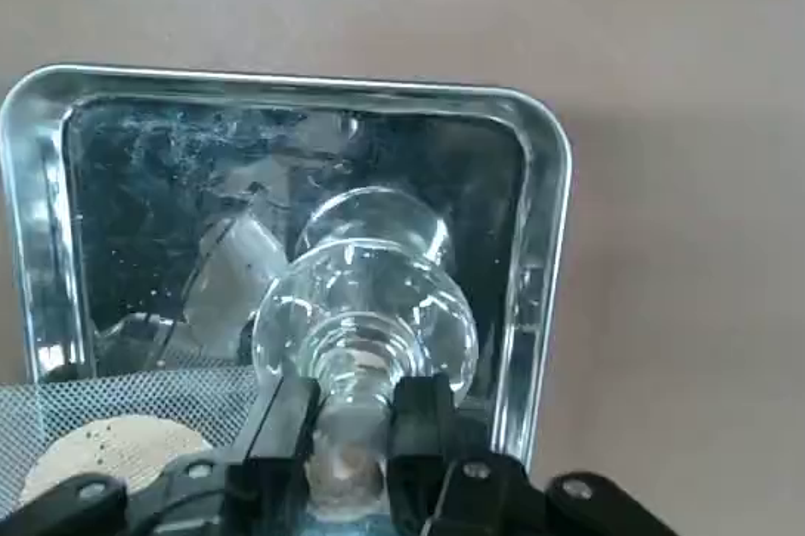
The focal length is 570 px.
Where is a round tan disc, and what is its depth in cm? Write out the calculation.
Position in the image: (129, 446)
Endpoints: (36, 463), (208, 445)
Size in pixels = sqrt((208 - 36)^2 + (463 - 445)^2) = 173 px
Physical size: about 6.8 cm
Distance from the camera = focal length * physical size / size in pixels = 570 * 6.8 / 173 = 22.4 cm
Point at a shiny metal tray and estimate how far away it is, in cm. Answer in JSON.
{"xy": [121, 158], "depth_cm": 22.3}
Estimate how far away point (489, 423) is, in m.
0.249
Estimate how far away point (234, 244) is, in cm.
23.1
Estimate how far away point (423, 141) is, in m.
0.218
